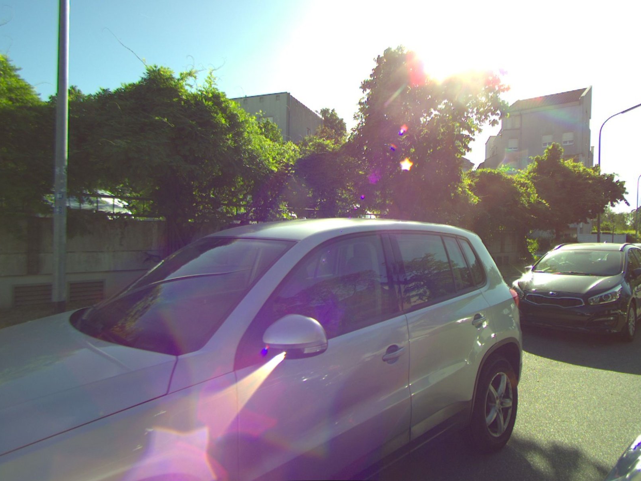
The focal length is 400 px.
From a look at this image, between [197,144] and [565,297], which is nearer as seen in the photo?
[565,297]

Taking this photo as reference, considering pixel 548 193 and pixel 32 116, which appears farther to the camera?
pixel 548 193

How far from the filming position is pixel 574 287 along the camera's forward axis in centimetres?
594

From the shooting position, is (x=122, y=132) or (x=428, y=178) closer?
(x=122, y=132)

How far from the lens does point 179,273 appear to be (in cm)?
265

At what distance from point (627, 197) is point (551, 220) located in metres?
4.16

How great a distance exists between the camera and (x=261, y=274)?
10.9ft

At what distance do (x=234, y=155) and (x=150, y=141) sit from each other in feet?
5.87

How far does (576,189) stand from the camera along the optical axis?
20.6 m

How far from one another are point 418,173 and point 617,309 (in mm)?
7333

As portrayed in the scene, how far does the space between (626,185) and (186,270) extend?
24.9 meters

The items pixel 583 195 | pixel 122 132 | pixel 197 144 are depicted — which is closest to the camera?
pixel 122 132

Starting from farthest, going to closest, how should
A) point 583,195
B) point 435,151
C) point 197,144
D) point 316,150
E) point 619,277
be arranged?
point 583,195 > point 435,151 > point 316,150 > point 197,144 > point 619,277

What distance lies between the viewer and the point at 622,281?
601cm

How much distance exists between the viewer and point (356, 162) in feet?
36.5

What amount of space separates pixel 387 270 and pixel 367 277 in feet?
1.05

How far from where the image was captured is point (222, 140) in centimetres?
794

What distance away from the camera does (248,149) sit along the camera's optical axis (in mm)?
8980

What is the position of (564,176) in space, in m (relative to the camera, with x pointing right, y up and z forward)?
(12.97, 3.24, 20.72)

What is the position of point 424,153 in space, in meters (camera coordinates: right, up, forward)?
(3.08, 2.46, 11.61)

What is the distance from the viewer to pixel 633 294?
5.80m

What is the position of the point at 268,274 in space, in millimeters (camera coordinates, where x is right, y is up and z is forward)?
(-434, -273, 3374)

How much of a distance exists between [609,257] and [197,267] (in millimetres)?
7242
